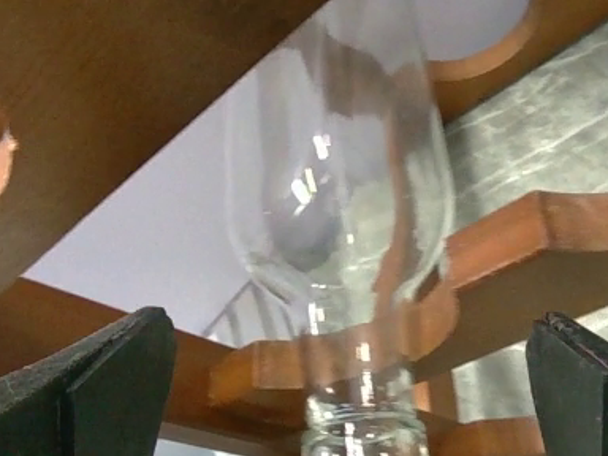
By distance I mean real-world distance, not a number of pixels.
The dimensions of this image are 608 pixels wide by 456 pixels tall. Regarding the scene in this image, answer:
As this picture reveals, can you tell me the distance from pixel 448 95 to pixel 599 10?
91mm

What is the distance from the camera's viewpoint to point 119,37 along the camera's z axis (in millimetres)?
95

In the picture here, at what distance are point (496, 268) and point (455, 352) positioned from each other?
40mm

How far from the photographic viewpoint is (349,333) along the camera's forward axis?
6.85 inches

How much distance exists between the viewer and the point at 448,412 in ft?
0.94

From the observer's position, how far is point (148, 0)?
3.55 inches

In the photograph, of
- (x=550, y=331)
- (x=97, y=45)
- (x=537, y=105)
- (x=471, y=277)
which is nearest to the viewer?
(x=97, y=45)

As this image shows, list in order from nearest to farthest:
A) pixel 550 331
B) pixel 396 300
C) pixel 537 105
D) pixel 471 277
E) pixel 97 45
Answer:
pixel 97 45
pixel 550 331
pixel 471 277
pixel 396 300
pixel 537 105

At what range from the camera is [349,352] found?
173mm

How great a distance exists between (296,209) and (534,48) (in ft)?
0.76

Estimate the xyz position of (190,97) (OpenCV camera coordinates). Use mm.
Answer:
(-17, -19, 106)

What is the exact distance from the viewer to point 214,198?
1.510ft

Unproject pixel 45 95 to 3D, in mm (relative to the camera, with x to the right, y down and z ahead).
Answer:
(-37, -19, 103)

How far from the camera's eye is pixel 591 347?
11.1 centimetres

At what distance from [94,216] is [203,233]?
0.07m

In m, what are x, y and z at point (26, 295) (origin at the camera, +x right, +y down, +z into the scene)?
(-0.071, 0.018, 0.185)

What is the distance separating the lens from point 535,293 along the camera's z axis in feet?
0.51

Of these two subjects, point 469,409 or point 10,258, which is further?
point 469,409

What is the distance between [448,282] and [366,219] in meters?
0.03

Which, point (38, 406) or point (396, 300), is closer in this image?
point (38, 406)

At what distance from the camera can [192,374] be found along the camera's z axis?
20.9 cm

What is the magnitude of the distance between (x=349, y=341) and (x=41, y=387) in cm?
8.6

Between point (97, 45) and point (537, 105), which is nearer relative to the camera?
point (97, 45)
